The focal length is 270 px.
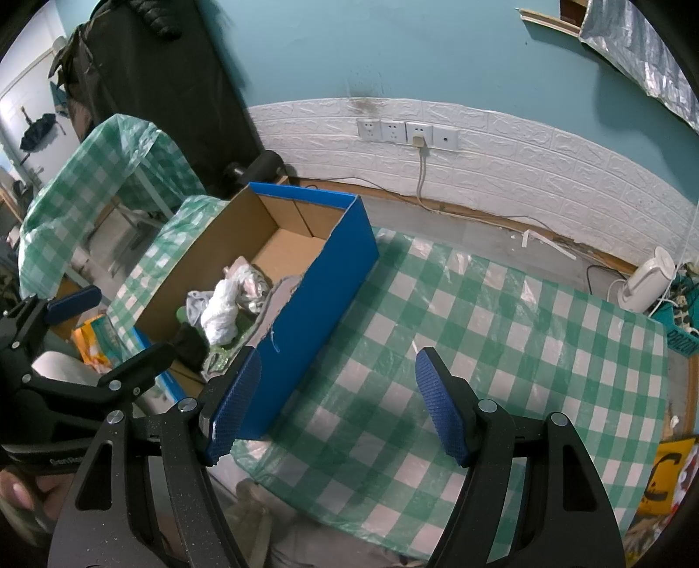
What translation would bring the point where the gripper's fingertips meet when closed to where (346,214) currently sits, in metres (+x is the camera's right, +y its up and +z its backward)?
(0.008, 0.110, -0.155)

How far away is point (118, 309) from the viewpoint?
0.489m

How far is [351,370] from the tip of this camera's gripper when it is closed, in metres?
0.198

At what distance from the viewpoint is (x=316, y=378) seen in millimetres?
312

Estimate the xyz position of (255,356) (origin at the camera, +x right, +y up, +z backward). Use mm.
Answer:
(-35, -31, -107)

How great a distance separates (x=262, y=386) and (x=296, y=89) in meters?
0.932

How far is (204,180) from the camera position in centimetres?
91.1

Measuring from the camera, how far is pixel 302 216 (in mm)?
409

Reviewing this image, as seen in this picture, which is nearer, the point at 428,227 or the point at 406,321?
the point at 406,321

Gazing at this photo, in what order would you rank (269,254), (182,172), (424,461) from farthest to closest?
(182,172), (269,254), (424,461)

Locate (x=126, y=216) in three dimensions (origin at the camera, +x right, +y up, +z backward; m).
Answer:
(-1.255, 0.393, -1.197)

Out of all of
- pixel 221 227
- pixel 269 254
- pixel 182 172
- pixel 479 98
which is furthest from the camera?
pixel 182 172

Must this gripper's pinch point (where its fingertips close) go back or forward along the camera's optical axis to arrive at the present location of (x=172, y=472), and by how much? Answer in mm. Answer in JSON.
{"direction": "back", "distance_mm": 82}

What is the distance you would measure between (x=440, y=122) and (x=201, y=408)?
845 mm

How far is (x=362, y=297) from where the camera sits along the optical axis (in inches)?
14.09

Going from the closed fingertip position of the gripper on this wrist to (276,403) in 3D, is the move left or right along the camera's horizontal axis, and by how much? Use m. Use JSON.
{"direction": "left", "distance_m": 0.073}

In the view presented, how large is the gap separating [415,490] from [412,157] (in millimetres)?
890

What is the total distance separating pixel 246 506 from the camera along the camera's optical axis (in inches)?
13.09

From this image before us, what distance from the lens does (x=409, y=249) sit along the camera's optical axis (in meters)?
0.384

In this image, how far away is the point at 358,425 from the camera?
280 millimetres

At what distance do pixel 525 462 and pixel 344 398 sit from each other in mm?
248

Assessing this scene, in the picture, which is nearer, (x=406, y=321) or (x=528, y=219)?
(x=406, y=321)

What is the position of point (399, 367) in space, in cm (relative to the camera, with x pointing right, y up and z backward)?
(7.5, -10.2, -31.2)

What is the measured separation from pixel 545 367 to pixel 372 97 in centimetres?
81.6

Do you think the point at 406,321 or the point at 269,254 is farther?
the point at 269,254

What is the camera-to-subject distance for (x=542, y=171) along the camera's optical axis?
0.578 meters

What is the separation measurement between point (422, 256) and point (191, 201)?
1.976 ft
